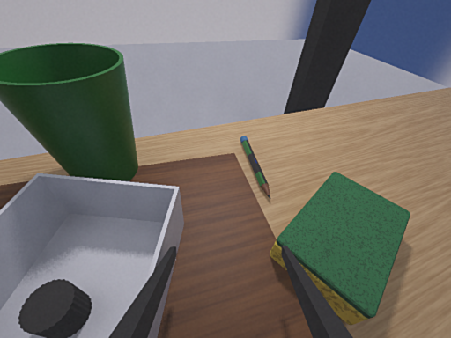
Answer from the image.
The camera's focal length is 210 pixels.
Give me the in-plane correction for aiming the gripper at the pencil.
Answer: Right by 1.2 inches, up by 1.3 inches
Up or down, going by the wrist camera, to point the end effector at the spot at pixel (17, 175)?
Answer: Up
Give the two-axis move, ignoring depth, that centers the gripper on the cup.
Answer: Left by 4.0 inches, up by 3.5 inches
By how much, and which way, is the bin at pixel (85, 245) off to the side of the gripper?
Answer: Left by 4.4 inches
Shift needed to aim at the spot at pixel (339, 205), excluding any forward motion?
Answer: Right by 3.7 inches, up by 0.5 inches
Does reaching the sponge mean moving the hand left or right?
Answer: Right
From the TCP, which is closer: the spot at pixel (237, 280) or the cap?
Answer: The spot at pixel (237, 280)
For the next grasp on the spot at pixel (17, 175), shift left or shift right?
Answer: Left
